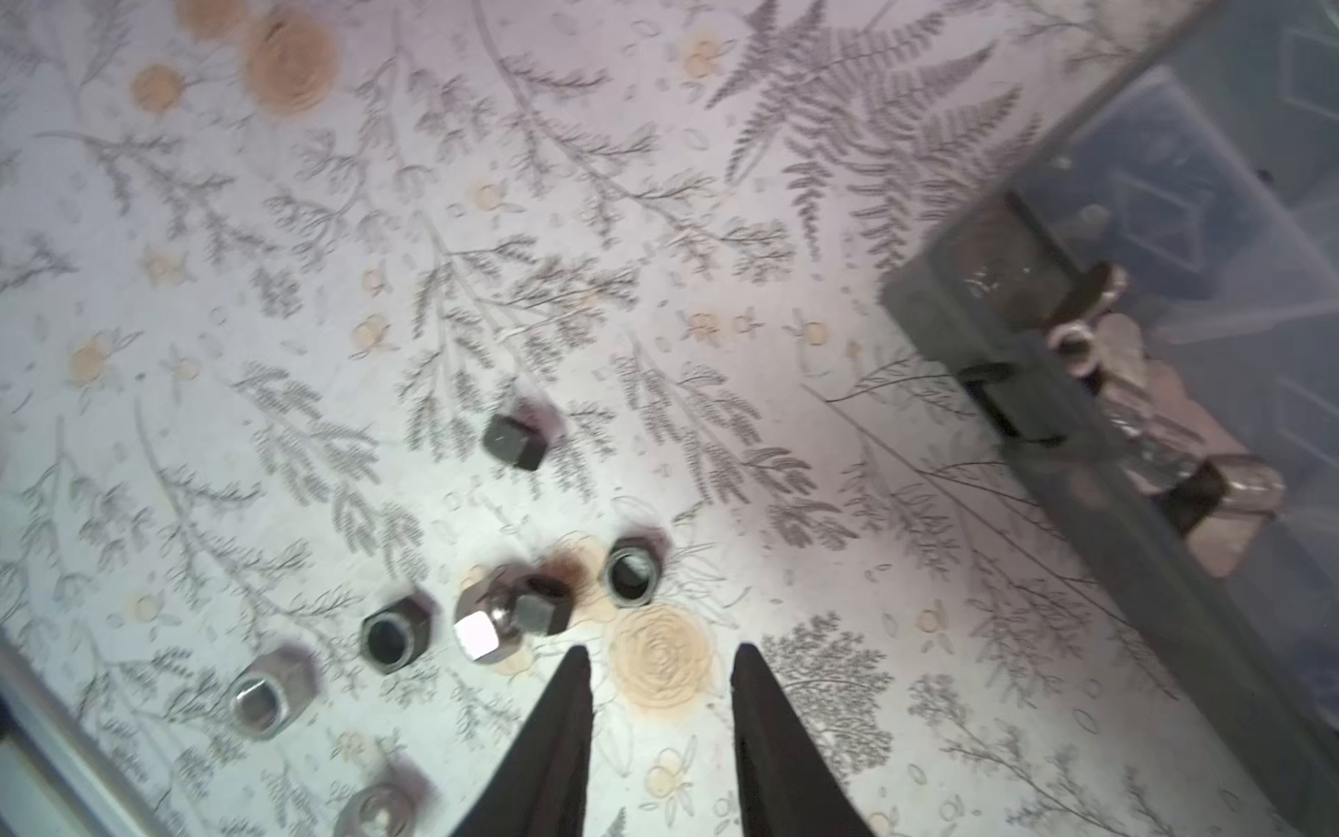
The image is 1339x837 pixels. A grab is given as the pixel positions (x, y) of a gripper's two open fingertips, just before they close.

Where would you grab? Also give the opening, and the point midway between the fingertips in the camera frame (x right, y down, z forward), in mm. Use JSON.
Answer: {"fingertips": [[370, 578], [434, 682]], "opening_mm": 44, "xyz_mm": [-98, 79, 178]}

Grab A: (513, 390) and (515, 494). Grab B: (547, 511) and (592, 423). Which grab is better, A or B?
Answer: A

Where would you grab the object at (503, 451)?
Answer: [[503, 486], [545, 397]]

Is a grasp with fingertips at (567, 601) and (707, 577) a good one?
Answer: No

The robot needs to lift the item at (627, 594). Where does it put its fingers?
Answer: [[607, 508], [656, 631]]

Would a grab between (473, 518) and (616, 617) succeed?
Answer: No

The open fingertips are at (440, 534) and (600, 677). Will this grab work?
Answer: Yes

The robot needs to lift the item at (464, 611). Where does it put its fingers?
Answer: [[517, 541], [536, 678]]

